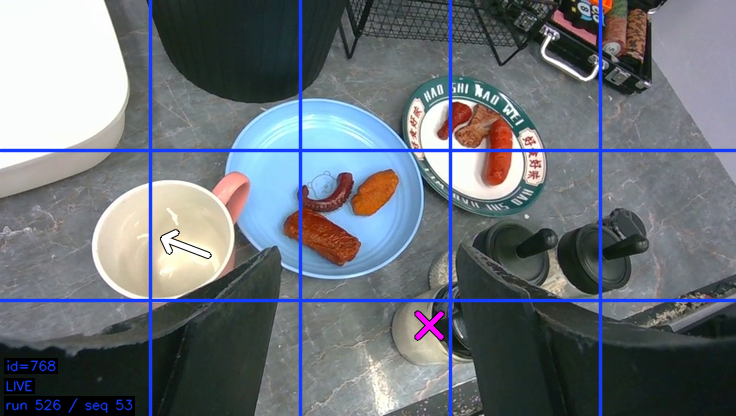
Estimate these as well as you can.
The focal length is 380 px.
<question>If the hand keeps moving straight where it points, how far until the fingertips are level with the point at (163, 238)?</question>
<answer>91 mm</answer>
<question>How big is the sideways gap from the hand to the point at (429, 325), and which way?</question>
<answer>44 mm to the right</answer>
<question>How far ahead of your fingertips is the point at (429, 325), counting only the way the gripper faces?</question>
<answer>34 mm</answer>
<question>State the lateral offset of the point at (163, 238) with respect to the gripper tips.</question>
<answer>165 mm to the left</answer>
